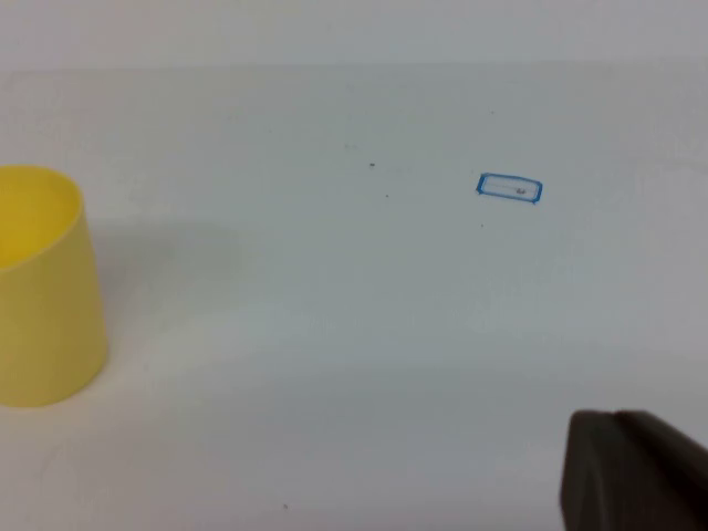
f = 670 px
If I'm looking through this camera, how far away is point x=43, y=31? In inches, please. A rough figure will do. 21 in.
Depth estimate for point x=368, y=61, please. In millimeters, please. 532 mm.
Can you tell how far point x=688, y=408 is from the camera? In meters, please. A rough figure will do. 0.28 m.
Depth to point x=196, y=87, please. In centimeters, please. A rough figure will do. 50 cm.
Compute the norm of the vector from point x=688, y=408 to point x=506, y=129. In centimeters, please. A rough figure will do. 23 cm.
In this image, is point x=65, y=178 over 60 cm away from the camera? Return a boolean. False
